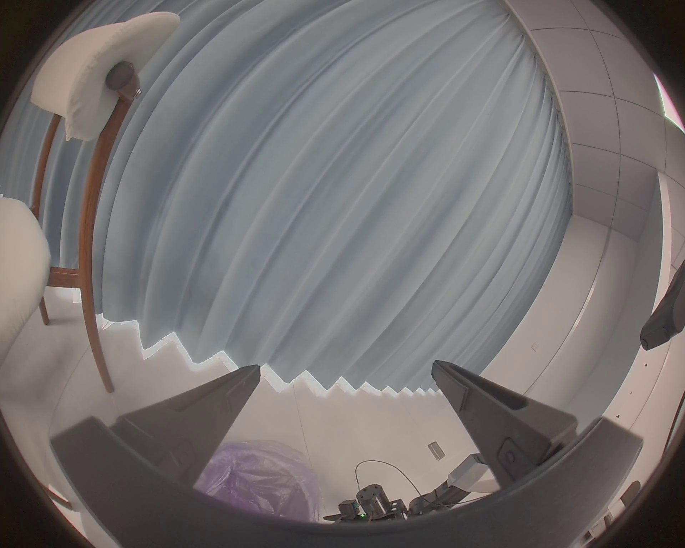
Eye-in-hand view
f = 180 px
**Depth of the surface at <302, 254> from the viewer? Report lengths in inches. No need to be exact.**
21

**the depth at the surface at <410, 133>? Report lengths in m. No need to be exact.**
0.44

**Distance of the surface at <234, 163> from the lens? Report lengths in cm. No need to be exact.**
40

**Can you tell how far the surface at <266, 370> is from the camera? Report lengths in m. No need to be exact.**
0.72

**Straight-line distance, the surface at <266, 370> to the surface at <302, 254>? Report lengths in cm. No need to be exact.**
56

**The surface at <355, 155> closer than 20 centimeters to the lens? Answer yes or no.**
No

